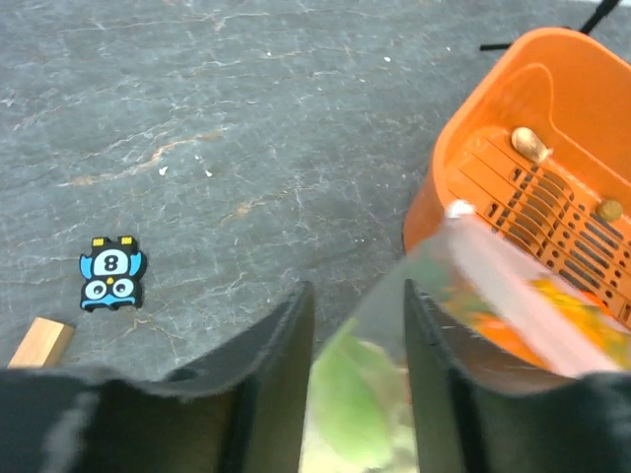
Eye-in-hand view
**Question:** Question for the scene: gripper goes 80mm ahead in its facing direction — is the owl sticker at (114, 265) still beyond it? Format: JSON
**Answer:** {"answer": true}

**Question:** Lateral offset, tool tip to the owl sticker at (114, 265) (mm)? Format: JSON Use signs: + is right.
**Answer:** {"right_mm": -231}

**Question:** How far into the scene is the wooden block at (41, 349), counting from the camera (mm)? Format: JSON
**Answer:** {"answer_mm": 357}

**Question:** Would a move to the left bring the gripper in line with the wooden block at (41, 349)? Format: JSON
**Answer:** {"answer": true}

